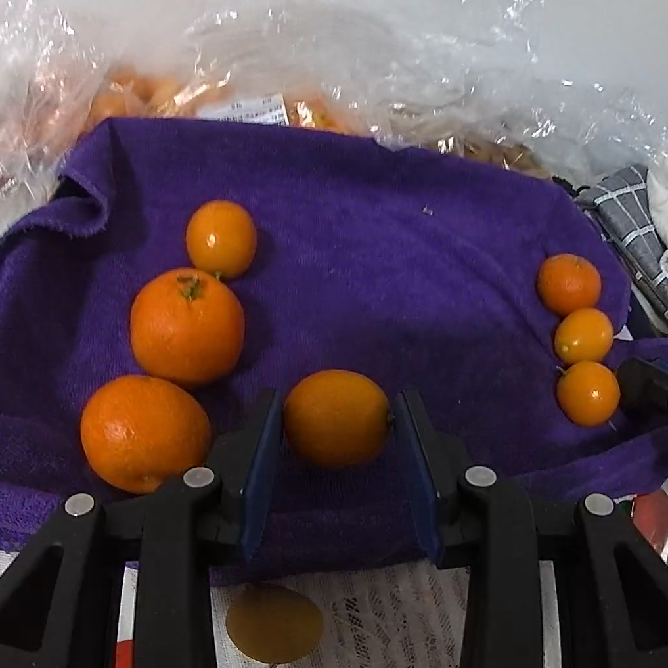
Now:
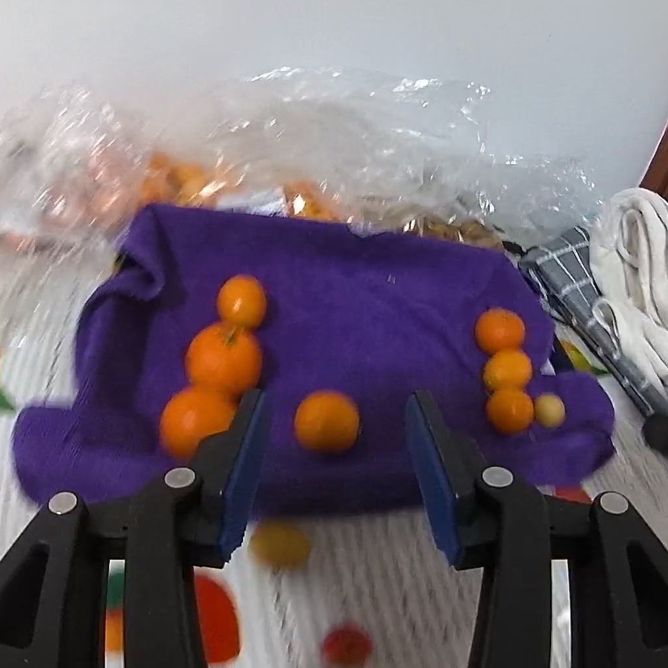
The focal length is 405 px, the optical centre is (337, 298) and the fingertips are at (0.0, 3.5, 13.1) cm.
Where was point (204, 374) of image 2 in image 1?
[155, 340]
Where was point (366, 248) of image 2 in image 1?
[394, 168]
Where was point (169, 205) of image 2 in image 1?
[134, 117]
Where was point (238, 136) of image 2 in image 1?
[225, 30]
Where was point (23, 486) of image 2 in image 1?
out of view
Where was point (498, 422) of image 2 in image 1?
[574, 407]
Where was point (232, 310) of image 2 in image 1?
[205, 247]
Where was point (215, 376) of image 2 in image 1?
[173, 343]
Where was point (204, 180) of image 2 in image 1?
[179, 84]
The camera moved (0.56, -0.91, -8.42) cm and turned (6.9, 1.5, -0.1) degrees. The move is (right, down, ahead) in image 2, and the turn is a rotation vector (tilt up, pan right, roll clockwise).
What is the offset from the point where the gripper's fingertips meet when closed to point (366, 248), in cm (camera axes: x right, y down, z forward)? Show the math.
Match in image 1: (394, 168)
Lens distortion: too large to triangulate
Depth ~ 33.5 cm
Right of the camera = (x - centre x) * depth / focal length = (366 - 337) * 33.5 / 405 = 2.4 cm
Down from the camera = (y - centre y) * depth / focal length = (248 - 298) * 33.5 / 405 = -4.1 cm
Offset = (right, down, depth) - fingertips = (2.4, -4.1, 33.5) - (0.0, 3.5, 13.1) = (2.4, -7.6, 20.4) cm
Between the fingers? no
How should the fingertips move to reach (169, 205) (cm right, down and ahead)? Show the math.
Match in image 1: (134, 117)
Lens distortion: too large to triangulate
Depth ~ 28.5 cm
Right of the camera ~ -12.9 cm
Down from the camera ~ -7.1 cm
Offset = (right, down, depth) - fingertips = (-12.9, -7.1, 28.5) - (0.0, 3.5, 13.1) = (-12.9, -10.6, 15.4) cm
Between the fingers? no
